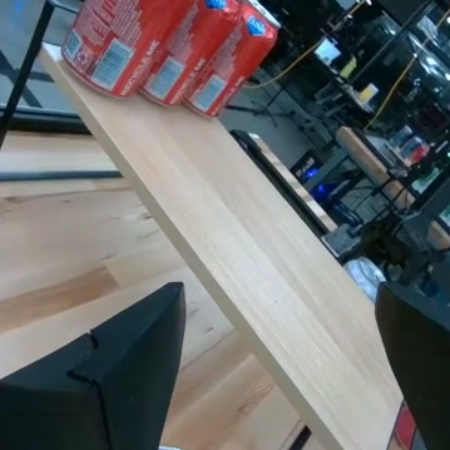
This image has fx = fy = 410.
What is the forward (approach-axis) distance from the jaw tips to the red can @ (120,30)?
0.239 metres
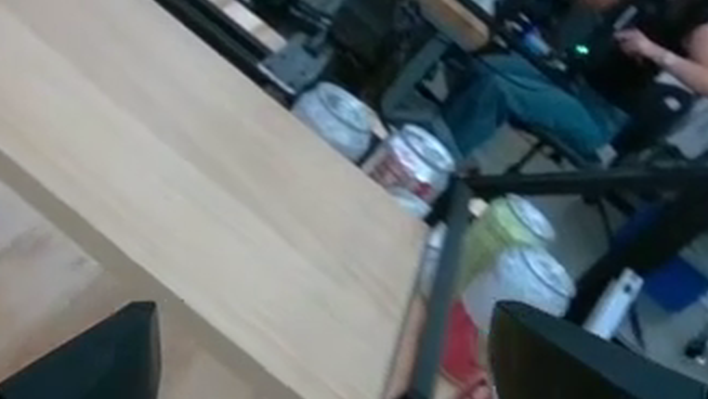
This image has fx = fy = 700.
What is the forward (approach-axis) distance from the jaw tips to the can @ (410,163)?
0.405 metres
